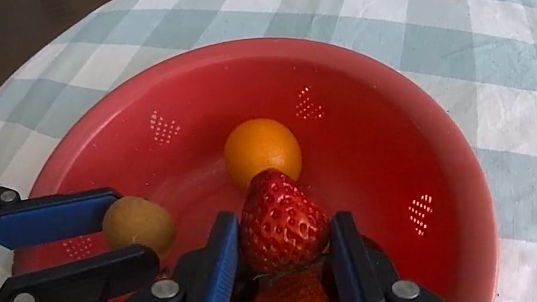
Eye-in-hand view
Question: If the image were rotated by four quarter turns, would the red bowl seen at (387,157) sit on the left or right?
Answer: Right.

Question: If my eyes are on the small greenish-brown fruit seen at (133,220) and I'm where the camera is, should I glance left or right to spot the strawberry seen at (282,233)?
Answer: Right.

